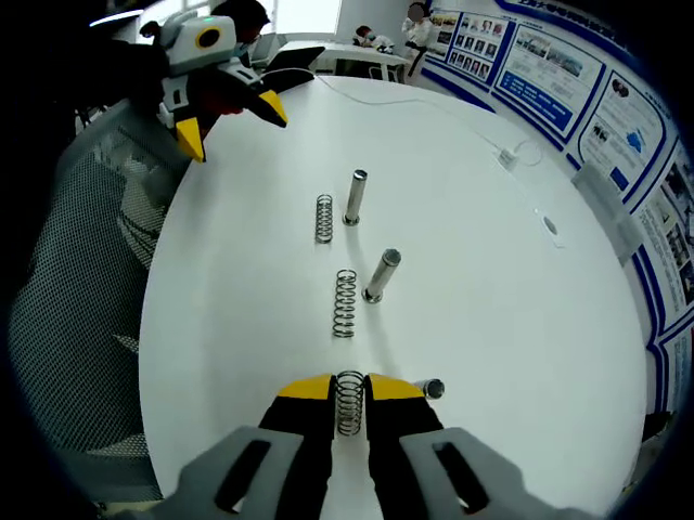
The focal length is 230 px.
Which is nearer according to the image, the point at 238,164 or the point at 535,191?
the point at 238,164

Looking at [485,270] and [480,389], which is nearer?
[480,389]

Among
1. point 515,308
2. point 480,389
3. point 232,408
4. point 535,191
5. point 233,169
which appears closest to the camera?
point 232,408

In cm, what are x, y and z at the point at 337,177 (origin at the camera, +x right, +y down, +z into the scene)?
(-1.5, -10.8, 25.9)

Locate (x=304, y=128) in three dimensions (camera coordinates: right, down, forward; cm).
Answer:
(-7.6, -22.7, 32.0)

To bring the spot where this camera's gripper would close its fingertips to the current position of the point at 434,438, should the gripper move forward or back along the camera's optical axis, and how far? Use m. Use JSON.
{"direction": "back", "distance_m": 0.076}

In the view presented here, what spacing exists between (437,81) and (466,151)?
140.67 inches

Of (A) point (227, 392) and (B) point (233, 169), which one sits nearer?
(A) point (227, 392)

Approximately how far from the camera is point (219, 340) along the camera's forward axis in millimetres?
149

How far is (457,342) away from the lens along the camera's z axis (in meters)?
0.175

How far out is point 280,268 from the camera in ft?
0.617

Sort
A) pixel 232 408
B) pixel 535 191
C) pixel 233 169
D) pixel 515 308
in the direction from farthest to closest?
pixel 535 191
pixel 233 169
pixel 515 308
pixel 232 408

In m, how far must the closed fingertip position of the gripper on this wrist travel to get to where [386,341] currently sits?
0.050

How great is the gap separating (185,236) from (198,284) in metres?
0.063

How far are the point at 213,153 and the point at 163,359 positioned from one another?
0.938ft

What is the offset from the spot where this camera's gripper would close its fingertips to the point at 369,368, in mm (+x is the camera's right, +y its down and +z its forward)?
(10, 13, 31)

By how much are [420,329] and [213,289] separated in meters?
0.177

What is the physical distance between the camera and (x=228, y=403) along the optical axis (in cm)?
12.6

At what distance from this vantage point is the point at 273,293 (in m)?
0.176

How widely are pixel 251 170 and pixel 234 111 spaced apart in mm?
83

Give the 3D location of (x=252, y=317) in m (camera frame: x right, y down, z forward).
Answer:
(-0.076, 0.040, 0.163)

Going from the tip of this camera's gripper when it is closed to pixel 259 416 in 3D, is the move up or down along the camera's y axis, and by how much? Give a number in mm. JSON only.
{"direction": "down", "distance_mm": 43}

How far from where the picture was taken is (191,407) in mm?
117

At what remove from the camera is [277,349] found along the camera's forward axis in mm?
154

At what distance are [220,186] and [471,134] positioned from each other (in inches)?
21.45

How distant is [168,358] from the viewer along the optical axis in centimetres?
13.1

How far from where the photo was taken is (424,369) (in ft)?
0.526
